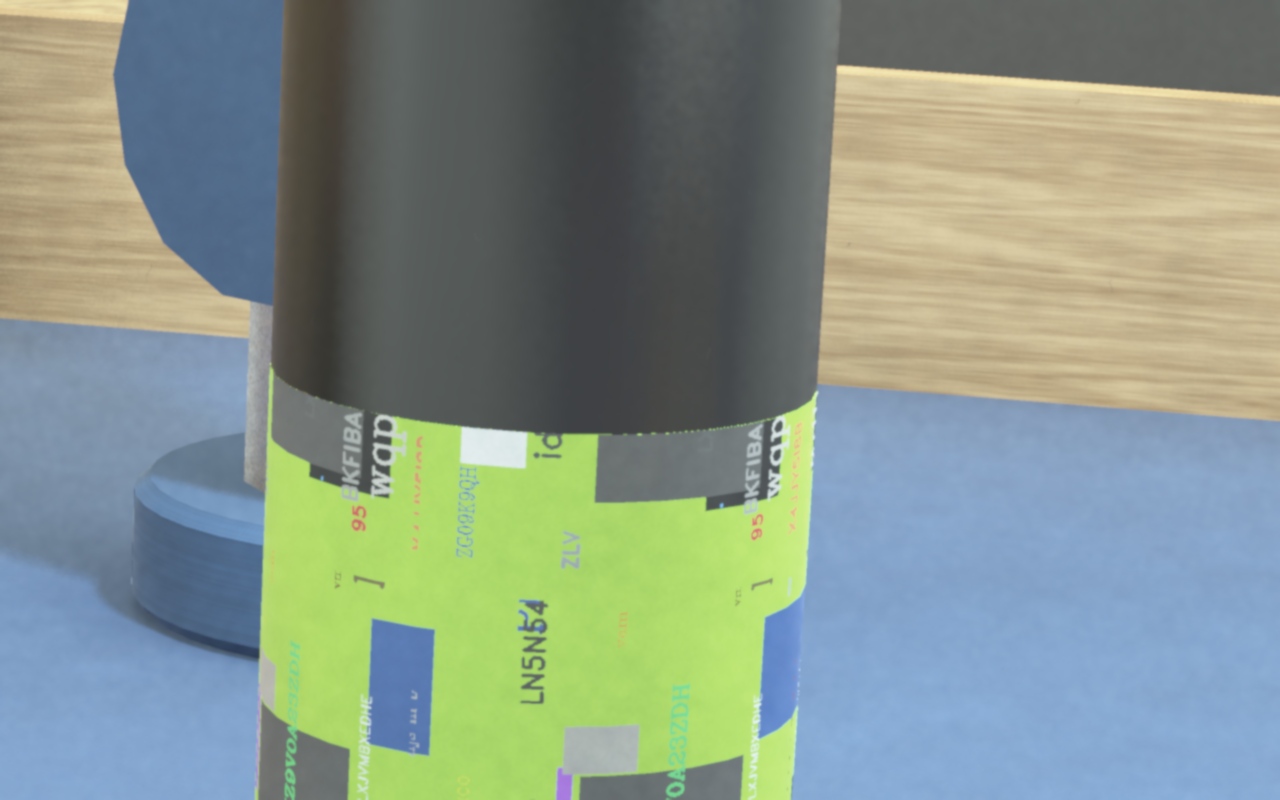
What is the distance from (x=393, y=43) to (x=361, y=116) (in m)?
0.013

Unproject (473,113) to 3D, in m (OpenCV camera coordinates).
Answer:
(-0.025, -0.043, 0.628)

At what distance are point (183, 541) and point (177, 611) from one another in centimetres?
1.9

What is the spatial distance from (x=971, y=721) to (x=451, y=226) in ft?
1.462

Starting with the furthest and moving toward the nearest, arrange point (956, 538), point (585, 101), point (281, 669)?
point (956, 538)
point (281, 669)
point (585, 101)

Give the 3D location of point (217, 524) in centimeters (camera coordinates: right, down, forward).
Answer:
(-10.7, 3.2, 107.1)

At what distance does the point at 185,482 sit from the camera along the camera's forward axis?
110.5cm

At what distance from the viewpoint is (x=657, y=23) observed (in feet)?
2.053

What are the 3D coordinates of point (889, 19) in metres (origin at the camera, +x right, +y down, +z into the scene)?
(0.112, -0.171, 1.890)

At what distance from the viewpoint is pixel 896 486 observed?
129.9 cm

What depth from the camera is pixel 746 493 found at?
25.71 inches

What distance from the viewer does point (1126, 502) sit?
4.246 ft

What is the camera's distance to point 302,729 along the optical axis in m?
0.664

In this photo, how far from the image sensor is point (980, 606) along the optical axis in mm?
1162

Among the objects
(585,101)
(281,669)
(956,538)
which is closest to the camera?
(585,101)

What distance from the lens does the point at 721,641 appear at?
655 millimetres

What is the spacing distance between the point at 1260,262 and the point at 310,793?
2.630ft

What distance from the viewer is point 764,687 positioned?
666 mm

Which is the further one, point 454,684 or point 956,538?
point 956,538

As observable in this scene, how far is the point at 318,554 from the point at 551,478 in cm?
4.3

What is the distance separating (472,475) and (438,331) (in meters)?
0.023

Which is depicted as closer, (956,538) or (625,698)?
(625,698)
